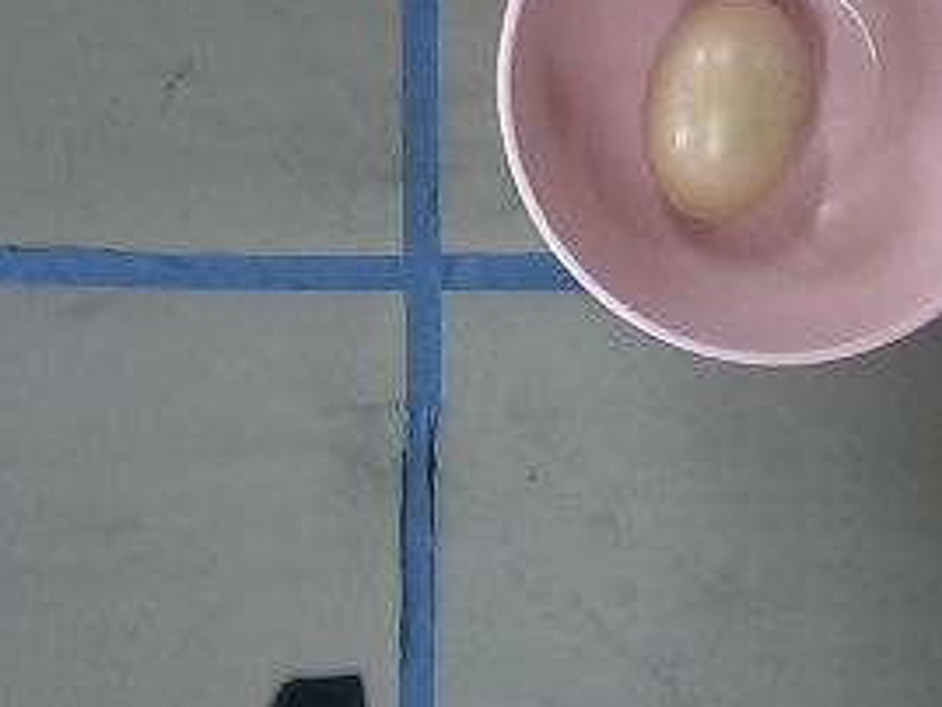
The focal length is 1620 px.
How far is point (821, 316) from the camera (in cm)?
40.5
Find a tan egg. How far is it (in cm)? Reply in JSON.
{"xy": [730, 89], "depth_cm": 41.0}
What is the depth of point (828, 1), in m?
0.431
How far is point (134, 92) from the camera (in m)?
0.450
